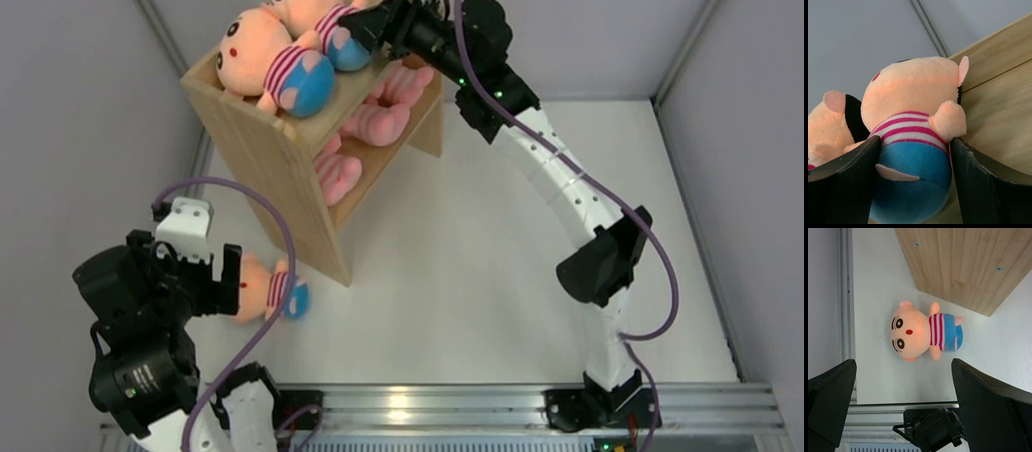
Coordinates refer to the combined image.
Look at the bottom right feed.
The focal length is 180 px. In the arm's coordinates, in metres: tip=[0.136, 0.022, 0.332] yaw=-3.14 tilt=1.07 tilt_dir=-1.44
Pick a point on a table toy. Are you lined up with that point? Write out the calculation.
Table toy: at (920, 331)
Spot straight below the gripper: (934, 371)
Gap right in the picture ≈ -0.019 m
Gap up in the picture ≈ 0.084 m
Picture right, in the arm's axes = (cos(yaw), sin(yaw)) = (cos(-3.14), sin(-3.14)) = (-1.000, -0.002)
Picture up, in the arm's axes = (-sin(yaw), cos(yaw)) = (0.002, -1.000)
Move = gap right × picture right + gap up × picture up = -0.019 × (-1.000, -0.002) + 0.084 × (0.002, -1.000) = (0.019, -0.084) m
New position = tip + move = (0.136, 0.022) + (0.019, -0.084) = (0.155, -0.062) m
Distance to move = √(0.019² + (-0.084)²) = 0.086 m
Lined up (within 0.02 m)? 0.086 ≥ 0.02, so no
